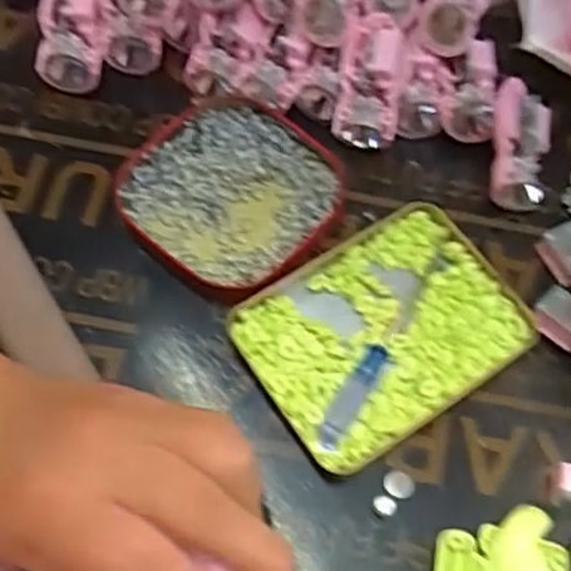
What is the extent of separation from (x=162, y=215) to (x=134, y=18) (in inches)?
4.26

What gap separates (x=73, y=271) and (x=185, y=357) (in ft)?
0.24

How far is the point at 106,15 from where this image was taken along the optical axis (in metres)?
0.44

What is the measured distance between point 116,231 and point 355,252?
4.79 inches

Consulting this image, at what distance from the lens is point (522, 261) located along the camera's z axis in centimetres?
37.7

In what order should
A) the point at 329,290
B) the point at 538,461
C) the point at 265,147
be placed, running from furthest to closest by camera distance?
the point at 265,147 > the point at 329,290 > the point at 538,461

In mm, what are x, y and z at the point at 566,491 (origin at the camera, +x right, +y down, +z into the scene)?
(125, 91, 306)

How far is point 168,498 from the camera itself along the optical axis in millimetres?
258

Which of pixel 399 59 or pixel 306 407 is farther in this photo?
pixel 399 59

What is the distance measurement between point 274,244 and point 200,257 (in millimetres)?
38

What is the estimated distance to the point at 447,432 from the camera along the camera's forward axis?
1.110 feet

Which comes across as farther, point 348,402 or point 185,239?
point 185,239

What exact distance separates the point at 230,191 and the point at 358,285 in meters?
0.09

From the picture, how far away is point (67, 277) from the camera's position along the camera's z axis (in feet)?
1.25

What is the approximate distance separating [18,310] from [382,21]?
23.4 centimetres

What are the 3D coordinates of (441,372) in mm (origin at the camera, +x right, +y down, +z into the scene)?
(74, 42, 343)

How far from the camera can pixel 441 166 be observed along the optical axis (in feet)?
1.34

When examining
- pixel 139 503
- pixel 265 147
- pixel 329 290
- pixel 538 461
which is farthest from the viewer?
pixel 265 147

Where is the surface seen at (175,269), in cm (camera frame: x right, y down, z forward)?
(-5.2, -0.6, 37.1)

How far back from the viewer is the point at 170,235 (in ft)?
1.29

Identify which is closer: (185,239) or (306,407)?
(306,407)

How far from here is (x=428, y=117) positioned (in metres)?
0.41

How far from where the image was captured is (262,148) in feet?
1.35
